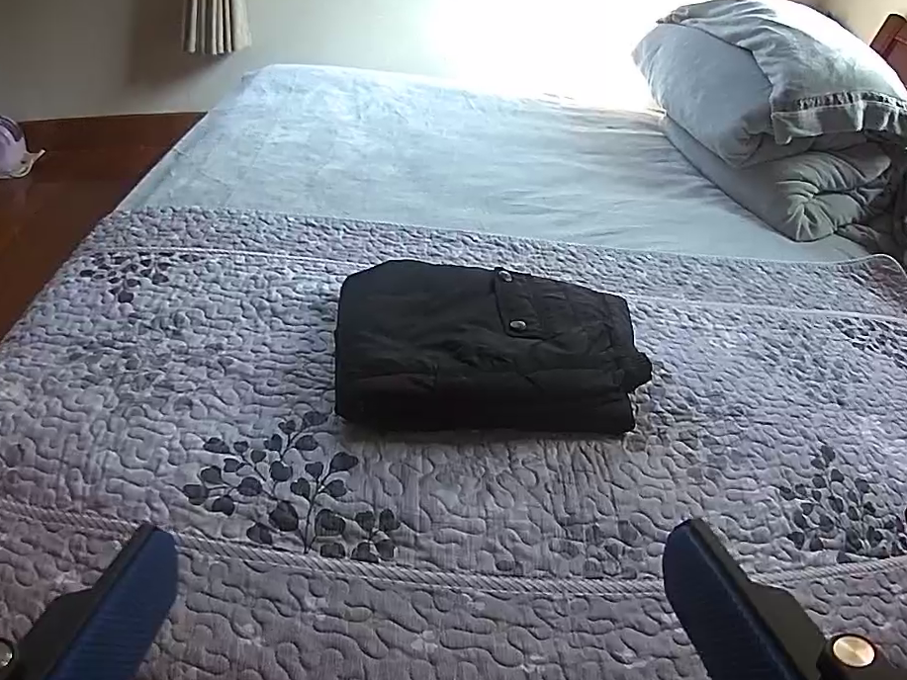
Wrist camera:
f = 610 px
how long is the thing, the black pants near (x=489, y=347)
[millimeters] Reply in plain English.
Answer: Measured end to end, the black pants near (x=489, y=347) is approximately 337 millimeters.
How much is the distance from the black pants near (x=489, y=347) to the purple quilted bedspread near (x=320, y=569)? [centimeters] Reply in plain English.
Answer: As the crow flies, the black pants near (x=489, y=347) to the purple quilted bedspread near (x=320, y=569) is 27.6 centimeters.
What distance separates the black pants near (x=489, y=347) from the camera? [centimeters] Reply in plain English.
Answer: In this image, the depth of the black pants near (x=489, y=347) is roughly 61.5 centimeters.
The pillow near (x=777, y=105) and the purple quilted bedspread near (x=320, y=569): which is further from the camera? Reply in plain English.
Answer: Of the pillow near (x=777, y=105) and the purple quilted bedspread near (x=320, y=569), the one sitting further away is the pillow.
